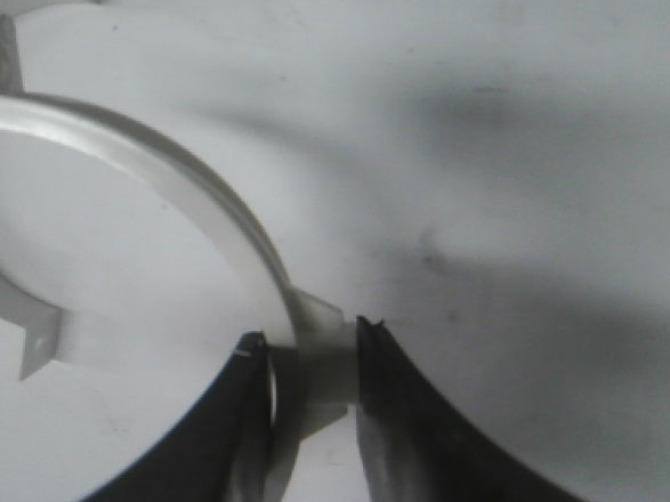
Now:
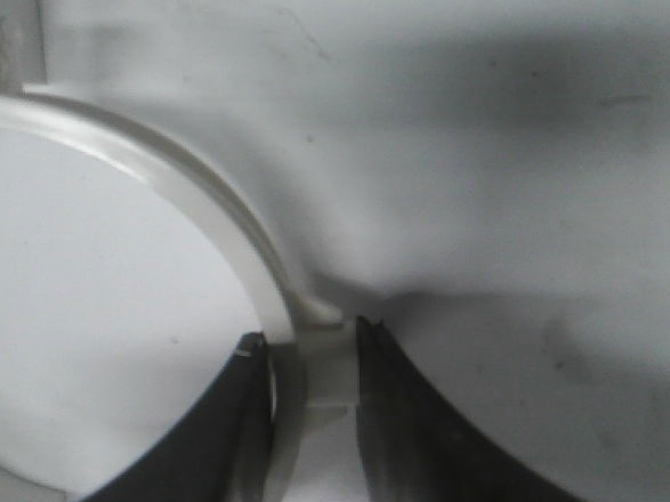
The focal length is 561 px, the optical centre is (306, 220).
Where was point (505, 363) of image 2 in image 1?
[385, 257]
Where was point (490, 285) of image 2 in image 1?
[385, 202]
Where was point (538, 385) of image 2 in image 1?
[404, 274]
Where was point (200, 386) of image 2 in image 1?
[172, 245]
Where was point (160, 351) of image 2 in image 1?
[147, 216]
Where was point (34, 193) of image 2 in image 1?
[73, 84]
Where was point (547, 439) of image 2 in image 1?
[404, 313]
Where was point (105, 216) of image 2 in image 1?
[123, 110]
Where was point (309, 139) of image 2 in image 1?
[281, 80]
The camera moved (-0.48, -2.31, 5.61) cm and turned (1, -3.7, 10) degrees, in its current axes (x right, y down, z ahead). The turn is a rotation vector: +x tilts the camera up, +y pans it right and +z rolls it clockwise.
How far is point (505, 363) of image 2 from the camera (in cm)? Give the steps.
Match in image 1: (385, 257)
Lens distortion: small
With the camera's turn undone = (385, 257) rotated by (-1, 3.7, -10) degrees = (428, 250)
Shift in y = 250 - 363 = -113 px
Pixels from centre = 250 - 220 = 30 px
Depth = (focal length * move down - pixels from centre * move ahead) / shift = (561 * (-2.31) - 30 * 5.61) / (-113) = (-1295.91 - 168.3) / (-113) = -1464.21 / (-113) = 13.0 cm
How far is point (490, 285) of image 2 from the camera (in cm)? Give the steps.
Match in image 1: (385, 202)
Lens distortion: small
With the camera's turn undone = (385, 202) rotated by (-1, 3.7, -10) degrees = (419, 195)
Shift in y = 195 - 285 = -90 px
Pixels from centre = 195 - 220 = -25 px
Depth = (focal length * move down - pixels from centre * move ahead) / shift = (561 * (-2.31) - (-25) * 5.61) / (-90) = (-1295.91 - (-140.25)) / (-90) = -1155.66 / (-90) = 12.8 cm
